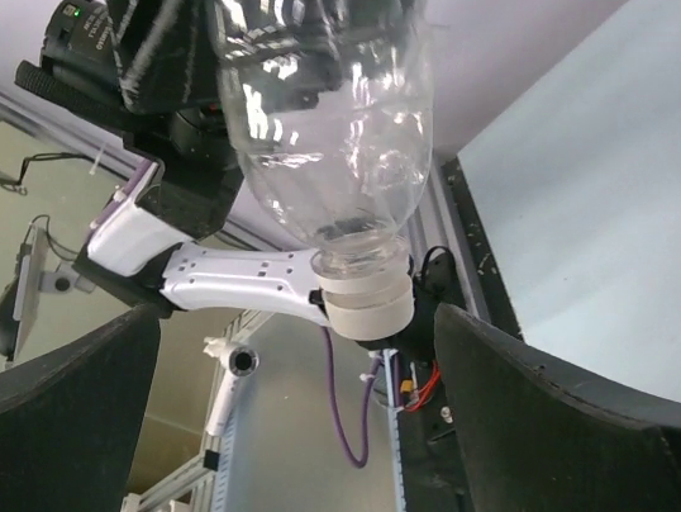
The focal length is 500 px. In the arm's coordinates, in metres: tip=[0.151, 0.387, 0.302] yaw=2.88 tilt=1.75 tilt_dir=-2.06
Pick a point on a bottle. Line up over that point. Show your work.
Bottle: pixel (320, 33)
Spot straight below the gripper: right of the picture
Offset right in the picture ~ 0.063 m (measured in the arm's xy plane; from this camera angle, the point appears left of the landing spot)
Offset up in the picture ~ 0.017 m
Picture right, in the arm's axes = (cos(yaw), sin(yaw)) = (cos(2.88), sin(2.88)) = (-0.966, 0.259)
Picture up, in the arm's axes = (-sin(yaw), cos(yaw)) = (-0.259, -0.966)
Move = offset right * picture right + offset up * picture up = 0.063 * (-0.966, 0.259) + 0.017 * (-0.259, -0.966) = (-0.065, 0.000) m
Goal = tip + move = (0.151, 0.387) + (-0.065, 0.000) = (0.086, 0.387) m
Length of the move = sqrt((-0.065)**2 + 0.000**2) = 0.065 m
Lined up already (within 0.02 m)? 0.065 >= 0.02, so no
